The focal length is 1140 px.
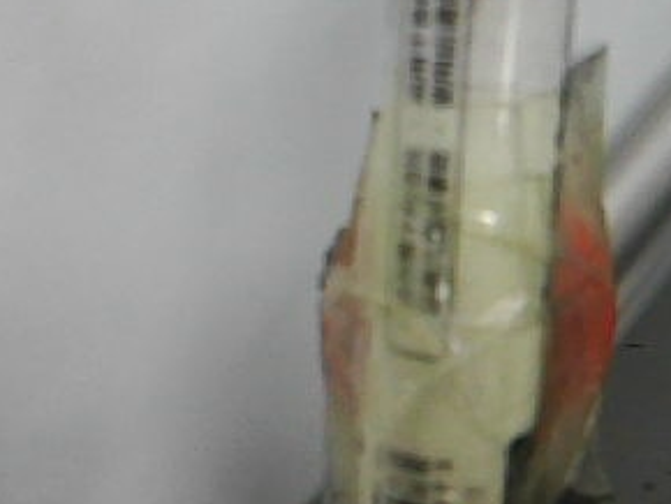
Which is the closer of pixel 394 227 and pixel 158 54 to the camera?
pixel 394 227

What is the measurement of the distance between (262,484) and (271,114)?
7.0cm

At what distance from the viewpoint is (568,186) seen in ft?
0.306

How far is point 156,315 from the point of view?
0.193 metres

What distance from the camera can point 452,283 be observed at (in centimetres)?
9.0

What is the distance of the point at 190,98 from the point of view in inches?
7.31

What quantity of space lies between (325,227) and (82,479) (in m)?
0.060

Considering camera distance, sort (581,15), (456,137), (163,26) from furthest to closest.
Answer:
(581,15) > (163,26) > (456,137)

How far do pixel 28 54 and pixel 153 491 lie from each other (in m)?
0.078

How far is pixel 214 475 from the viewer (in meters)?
0.208

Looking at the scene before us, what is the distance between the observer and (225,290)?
0.651 feet

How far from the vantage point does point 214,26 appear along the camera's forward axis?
18.4 centimetres

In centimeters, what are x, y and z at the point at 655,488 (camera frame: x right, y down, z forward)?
(28.2, 20.9, 97.8)

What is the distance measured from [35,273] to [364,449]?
0.099m

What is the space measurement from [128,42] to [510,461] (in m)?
0.107

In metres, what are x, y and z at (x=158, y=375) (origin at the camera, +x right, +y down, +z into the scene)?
(-0.030, 0.021, 0.197)

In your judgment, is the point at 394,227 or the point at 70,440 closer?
the point at 394,227

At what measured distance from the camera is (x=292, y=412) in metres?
0.212

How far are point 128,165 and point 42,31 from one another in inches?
0.94

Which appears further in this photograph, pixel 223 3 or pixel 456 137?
pixel 223 3

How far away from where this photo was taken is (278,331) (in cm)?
20.6

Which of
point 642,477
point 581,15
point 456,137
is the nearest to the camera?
point 456,137

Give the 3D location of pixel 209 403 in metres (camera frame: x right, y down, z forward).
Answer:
(-0.022, 0.027, 0.203)
